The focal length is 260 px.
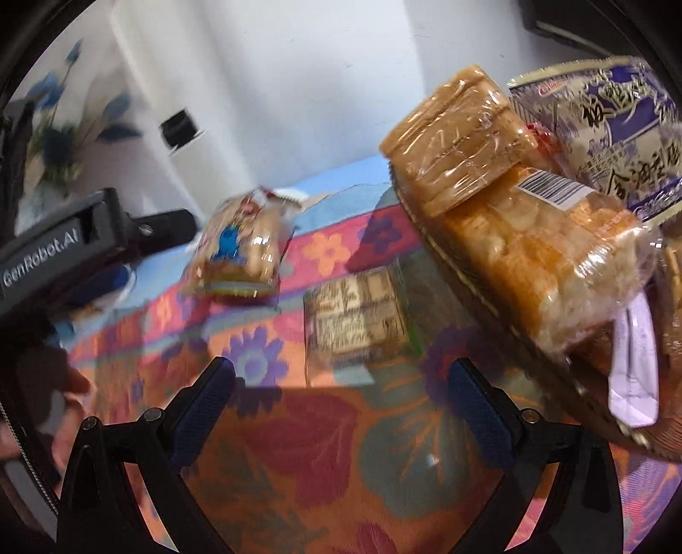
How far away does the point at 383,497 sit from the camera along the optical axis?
80mm

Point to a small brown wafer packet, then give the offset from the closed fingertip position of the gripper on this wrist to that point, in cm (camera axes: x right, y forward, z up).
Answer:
(356, 318), offset (0.7, -0.8, 2.1)

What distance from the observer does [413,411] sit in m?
0.102

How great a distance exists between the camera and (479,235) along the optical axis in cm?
7.2

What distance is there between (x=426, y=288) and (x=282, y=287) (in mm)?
87

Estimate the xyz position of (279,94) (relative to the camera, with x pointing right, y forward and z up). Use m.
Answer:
(-0.064, 0.221, 0.203)

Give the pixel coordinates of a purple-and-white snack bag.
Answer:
(609,127)

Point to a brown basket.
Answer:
[507, 323]

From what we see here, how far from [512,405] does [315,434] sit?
8.5 centimetres

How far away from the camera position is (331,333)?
0.399ft

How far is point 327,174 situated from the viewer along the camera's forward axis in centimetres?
29.2

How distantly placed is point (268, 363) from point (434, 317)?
0.305ft

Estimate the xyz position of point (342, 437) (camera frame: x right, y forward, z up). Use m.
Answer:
(0.001, 0.103, -0.069)

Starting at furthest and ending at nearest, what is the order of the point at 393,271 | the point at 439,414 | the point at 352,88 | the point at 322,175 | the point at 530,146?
the point at 322,175, the point at 352,88, the point at 393,271, the point at 439,414, the point at 530,146

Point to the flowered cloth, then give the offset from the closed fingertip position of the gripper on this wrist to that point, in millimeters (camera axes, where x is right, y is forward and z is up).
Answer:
(307,460), offset (-16, -29, -44)

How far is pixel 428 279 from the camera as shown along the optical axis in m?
0.140

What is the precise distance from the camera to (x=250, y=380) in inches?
5.34

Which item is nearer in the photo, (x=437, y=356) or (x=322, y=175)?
(x=437, y=356)

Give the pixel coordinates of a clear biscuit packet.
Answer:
[240, 255]

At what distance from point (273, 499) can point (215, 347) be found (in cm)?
10.3

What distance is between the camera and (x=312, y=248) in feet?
0.560

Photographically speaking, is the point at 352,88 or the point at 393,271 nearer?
the point at 393,271
